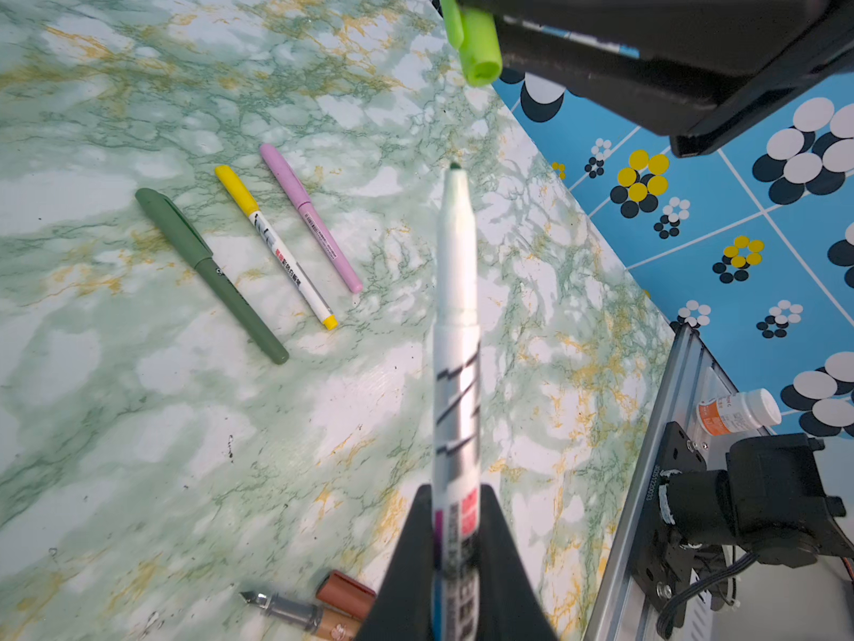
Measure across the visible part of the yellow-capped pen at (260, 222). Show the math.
Physical span ~ 14.2 cm
Opposite edges: (220, 165), (335, 327)
Span in the image = sqrt((335 - 220)**2 + (327 - 165)**2) = 199 px
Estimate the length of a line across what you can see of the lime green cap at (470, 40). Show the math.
Physical span ~ 1.2 cm
Opposite edges: (452, 45), (497, 35)
Span in the image = sqrt((497 - 452)**2 + (45 - 35)**2) = 46 px
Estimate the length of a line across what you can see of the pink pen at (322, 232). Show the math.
Physical span ~ 13.8 cm
Opposite edges: (264, 144), (360, 290)
Span in the image = sqrt((360 - 264)**2 + (290 - 144)**2) = 175 px
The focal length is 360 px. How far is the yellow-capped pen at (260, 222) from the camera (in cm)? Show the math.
Distance = focal length * physical span / span in the image = 360 * 14.2 / 199 = 25.7 cm
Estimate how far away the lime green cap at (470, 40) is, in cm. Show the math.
Distance = focal length * physical span / span in the image = 360 * 1.2 / 46 = 9.4 cm
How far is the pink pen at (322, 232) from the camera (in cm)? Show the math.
Distance = focal length * physical span / span in the image = 360 * 13.8 / 175 = 28.4 cm
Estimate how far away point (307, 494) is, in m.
0.222
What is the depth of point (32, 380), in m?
0.180
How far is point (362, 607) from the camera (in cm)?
20.6
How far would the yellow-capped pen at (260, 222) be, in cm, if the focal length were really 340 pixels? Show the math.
Distance = focal length * physical span / span in the image = 340 * 14.2 / 199 = 24.3 cm
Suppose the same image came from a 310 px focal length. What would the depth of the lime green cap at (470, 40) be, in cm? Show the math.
Distance = focal length * physical span / span in the image = 310 * 1.2 / 46 = 8.1 cm
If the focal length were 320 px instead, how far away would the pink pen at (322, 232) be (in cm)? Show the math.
Distance = focal length * physical span / span in the image = 320 * 13.8 / 175 = 25.2 cm
